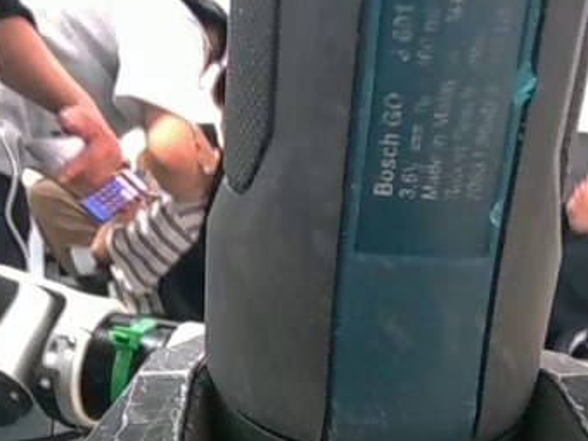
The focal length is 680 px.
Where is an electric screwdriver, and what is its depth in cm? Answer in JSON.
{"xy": [381, 275], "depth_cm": 6.2}
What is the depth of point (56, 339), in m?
0.332
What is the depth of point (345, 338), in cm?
6.4
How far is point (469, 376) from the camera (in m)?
0.067
